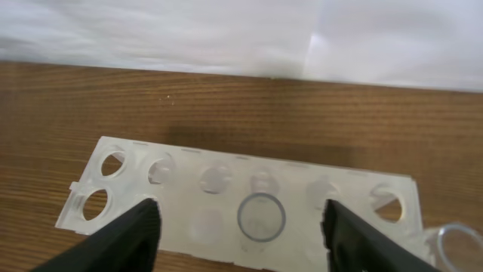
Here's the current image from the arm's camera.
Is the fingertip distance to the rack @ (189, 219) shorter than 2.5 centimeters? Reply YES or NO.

NO

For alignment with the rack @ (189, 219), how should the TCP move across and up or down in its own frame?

left: 2.7 centimeters; down: 2.3 centimeters

